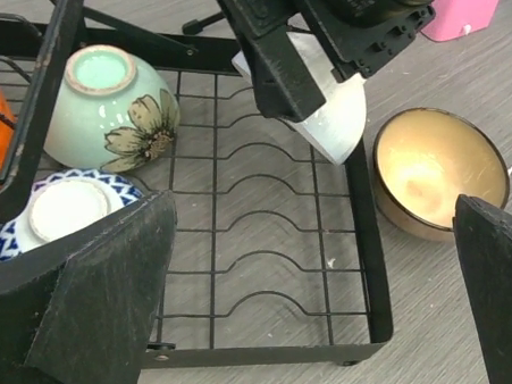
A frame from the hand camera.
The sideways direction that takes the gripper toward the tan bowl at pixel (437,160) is right.
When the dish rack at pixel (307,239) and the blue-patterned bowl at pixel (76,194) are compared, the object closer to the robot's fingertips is the blue-patterned bowl.
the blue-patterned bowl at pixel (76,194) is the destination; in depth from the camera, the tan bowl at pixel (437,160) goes closer
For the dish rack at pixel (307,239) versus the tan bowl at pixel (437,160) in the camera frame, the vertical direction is down.
